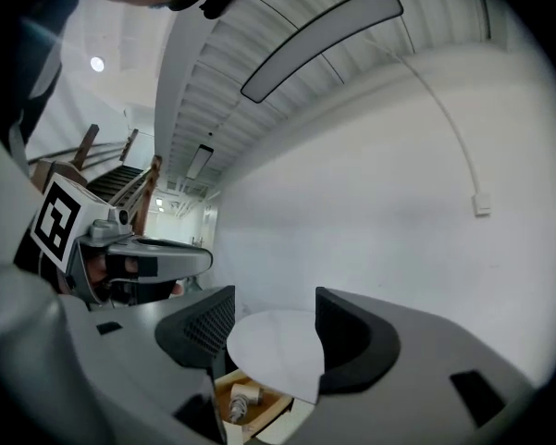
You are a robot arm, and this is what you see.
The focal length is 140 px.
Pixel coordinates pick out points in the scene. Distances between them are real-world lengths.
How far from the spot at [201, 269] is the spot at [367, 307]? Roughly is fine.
143 mm
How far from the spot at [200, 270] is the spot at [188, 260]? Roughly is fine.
18 mm
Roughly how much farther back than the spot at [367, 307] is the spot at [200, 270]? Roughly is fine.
73 mm
